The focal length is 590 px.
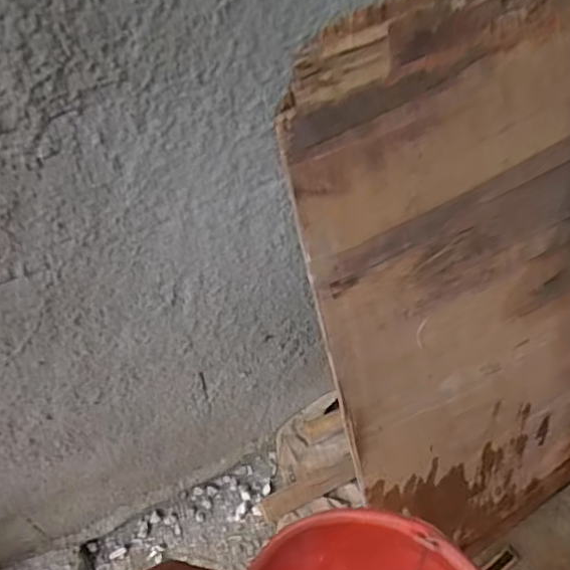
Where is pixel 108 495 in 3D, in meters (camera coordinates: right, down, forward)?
(-0.406, 0.484, 1.291)

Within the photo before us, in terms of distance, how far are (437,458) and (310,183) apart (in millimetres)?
632

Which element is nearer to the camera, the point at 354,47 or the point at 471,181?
the point at 354,47

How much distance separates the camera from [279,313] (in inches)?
45.99

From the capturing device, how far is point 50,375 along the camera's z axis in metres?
0.972

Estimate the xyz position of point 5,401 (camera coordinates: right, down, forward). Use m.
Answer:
(-0.464, 0.197, 0.958)

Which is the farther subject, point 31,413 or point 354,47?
point 31,413

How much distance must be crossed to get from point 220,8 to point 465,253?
52.7cm

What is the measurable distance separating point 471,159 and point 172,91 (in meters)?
0.453

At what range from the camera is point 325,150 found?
0.829 meters

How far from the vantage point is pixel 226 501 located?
4.745 ft

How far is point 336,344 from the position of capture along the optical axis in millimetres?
947

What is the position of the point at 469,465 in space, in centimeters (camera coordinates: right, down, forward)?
(39.1, 38.6, 120.3)

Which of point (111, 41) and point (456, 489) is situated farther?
point (456, 489)

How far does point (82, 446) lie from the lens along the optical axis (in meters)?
1.150

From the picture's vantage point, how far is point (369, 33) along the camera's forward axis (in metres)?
0.805

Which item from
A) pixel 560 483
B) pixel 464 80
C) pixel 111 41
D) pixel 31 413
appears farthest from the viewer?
pixel 560 483

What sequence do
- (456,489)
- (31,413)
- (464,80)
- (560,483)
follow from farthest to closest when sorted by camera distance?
1. (560,483)
2. (456,489)
3. (31,413)
4. (464,80)

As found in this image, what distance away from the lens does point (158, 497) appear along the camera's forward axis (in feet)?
4.587

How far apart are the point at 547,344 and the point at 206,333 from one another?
27.21 inches

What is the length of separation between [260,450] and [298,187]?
87.3cm

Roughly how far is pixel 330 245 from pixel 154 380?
1.451 feet

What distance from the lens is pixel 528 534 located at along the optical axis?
1.345 m
